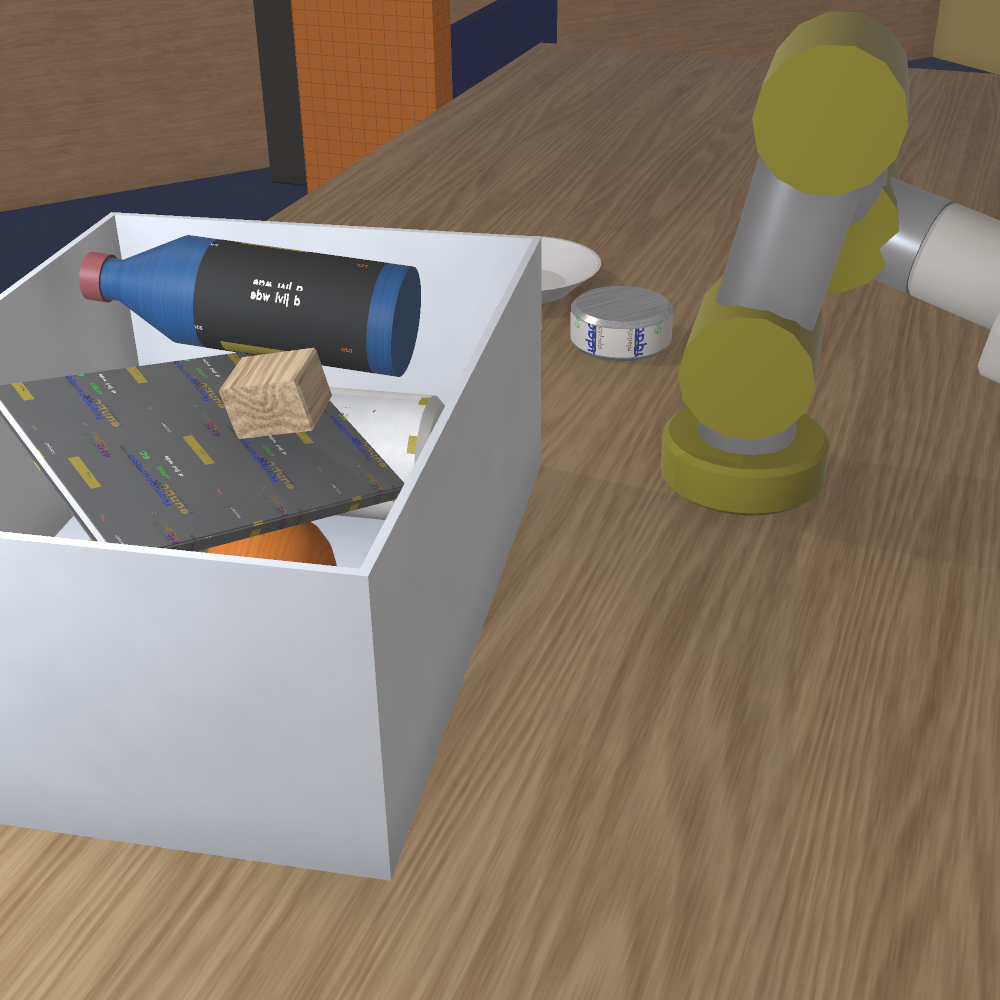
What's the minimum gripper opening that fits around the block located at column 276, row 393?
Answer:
Around 2.3 in
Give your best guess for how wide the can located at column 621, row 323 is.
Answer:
Around 3.2 in
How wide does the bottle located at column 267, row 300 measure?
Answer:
Around 2.6 in
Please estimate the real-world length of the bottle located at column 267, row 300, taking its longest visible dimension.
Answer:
Around 8.3 in
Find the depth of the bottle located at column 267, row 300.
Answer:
Around 31.6 in
